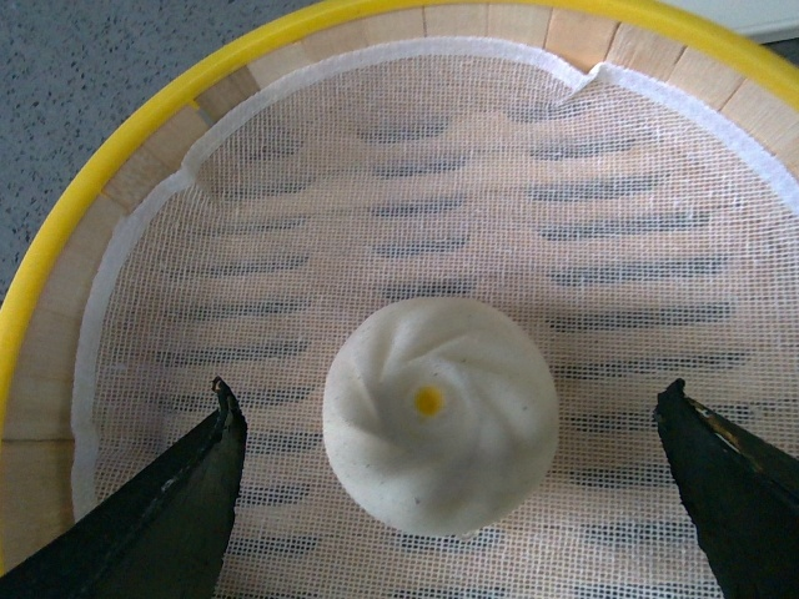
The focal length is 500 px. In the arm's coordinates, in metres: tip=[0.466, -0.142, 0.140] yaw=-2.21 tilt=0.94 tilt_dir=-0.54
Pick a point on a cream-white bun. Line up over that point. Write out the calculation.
Cream-white bun: pixel (437, 412)
Spot straight below the gripper: (442, 411)
Gap right in the picture ~ 0.000 m
Gap up in the picture ~ 0.000 m
Picture right, in the arm's axes = (cos(yaw), sin(yaw)) = (cos(-2.21), sin(-2.21)) = (-0.597, -0.803)
Picture up, in the arm's axes = (-sin(yaw), cos(yaw)) = (0.803, -0.597)
Move = gap right * picture right + gap up * picture up = 0.000 * (-0.597, -0.803) + 0.000 * (0.803, -0.597) = (0.000, 0.000) m
Goal = tip + move = (0.466, -0.142) + (0.000, 0.000) = (0.466, -0.142) m
Length of the move = sqrt(0.000**2 + 0.000**2) = 0.000 m
Lined up before the move (within 0.02 m)? 0.000 < 0.02, so yes
